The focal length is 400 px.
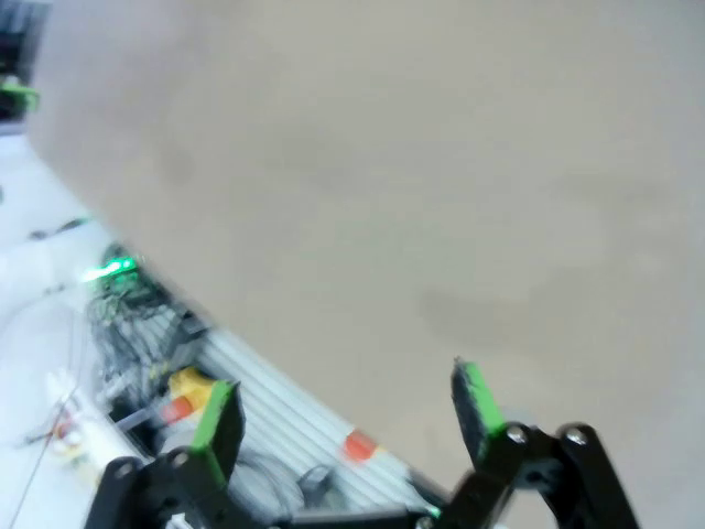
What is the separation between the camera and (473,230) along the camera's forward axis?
0.896ft

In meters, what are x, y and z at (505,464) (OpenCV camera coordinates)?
(0.038, 0.048, 0.086)

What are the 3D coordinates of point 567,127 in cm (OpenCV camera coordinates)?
(14.4, -9.6, 22.6)

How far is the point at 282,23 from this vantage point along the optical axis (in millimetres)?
287

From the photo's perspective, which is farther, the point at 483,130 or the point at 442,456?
the point at 442,456

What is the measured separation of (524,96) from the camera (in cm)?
23.3

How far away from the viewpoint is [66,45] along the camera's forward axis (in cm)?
42.5

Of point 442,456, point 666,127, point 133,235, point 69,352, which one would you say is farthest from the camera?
point 69,352

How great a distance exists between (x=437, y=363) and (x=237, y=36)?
335 millimetres

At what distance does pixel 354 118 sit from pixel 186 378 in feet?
1.718

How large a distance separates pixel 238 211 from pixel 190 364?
0.409 meters

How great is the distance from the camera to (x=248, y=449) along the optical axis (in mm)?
662

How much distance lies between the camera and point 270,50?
298 millimetres

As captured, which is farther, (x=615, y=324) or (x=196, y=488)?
(x=615, y=324)

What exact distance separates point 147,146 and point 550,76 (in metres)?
0.398

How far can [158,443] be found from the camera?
0.755 meters

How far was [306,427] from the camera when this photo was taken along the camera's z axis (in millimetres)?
586

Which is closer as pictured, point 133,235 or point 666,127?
point 666,127

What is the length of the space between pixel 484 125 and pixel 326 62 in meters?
0.132

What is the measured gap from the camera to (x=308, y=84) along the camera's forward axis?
0.293m

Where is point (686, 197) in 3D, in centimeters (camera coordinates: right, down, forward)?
(23.0, -5.1, 19.9)

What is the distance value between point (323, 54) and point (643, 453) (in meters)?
0.425

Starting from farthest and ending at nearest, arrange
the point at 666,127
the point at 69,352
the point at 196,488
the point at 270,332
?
the point at 69,352 > the point at 270,332 > the point at 666,127 > the point at 196,488
